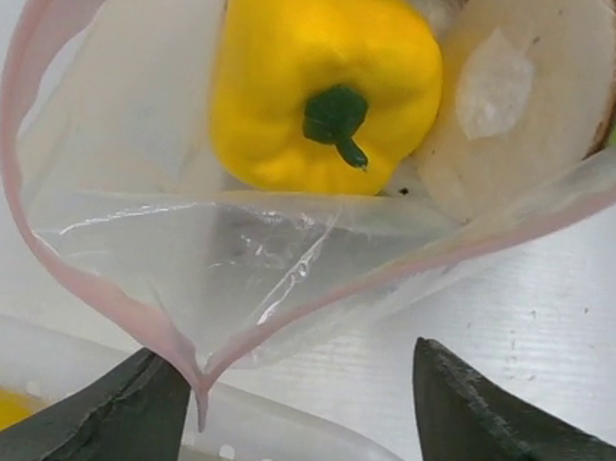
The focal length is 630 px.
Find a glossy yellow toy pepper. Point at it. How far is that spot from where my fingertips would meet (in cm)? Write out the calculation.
Where the fingertips would meet: pixel (299, 355), depth: about 14.9 cm
Glossy yellow toy pepper: pixel (329, 56), depth: about 17.7 cm
Forward = object depth - fingertip depth = 17.7 - 14.9 = 2.8 cm
Right of the fingertips: about 0.8 cm
Down from the fingertips: about -8.1 cm
Straight-line distance = sqrt(forward^2 + right^2 + down^2) = sqrt(2.8^2 + 0.8^2 + (-8.1)^2) = 8.6 cm
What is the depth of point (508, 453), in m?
0.081
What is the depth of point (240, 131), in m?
0.199
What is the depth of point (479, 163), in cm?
19.1
